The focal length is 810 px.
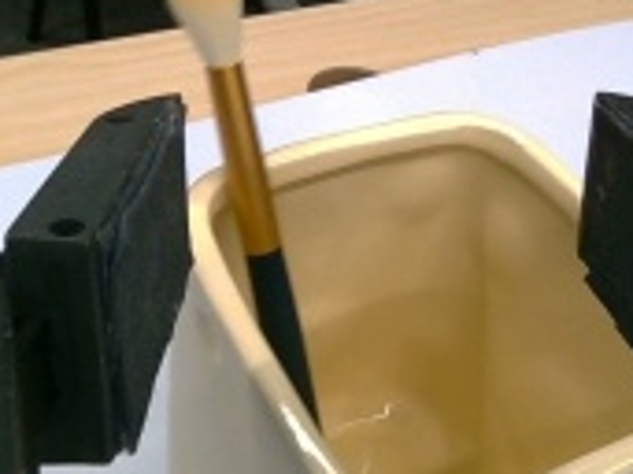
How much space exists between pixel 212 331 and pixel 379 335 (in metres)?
0.085

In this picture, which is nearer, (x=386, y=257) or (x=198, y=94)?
(x=386, y=257)

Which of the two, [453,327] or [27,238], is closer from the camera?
[27,238]

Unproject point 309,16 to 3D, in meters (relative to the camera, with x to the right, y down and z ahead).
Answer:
(-0.004, -0.125, 0.447)

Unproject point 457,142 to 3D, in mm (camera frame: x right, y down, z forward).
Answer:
(31, -21, 173)

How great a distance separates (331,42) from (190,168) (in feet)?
0.488

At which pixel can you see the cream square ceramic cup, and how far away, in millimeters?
[423, 361], 218 millimeters

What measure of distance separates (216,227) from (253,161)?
0.046ft

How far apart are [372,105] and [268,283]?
0.222 meters

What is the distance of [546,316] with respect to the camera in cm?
17.9

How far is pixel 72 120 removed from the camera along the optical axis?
0.354m

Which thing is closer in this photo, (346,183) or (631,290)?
(631,290)

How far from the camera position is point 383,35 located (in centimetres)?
43.9

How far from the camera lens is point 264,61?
408 millimetres

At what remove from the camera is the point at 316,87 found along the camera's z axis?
39.6 cm

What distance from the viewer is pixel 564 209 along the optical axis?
0.534 feet

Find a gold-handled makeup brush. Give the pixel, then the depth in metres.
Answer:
(238, 157), 0.142 metres

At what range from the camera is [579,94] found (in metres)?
0.385

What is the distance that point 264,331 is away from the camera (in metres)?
0.152
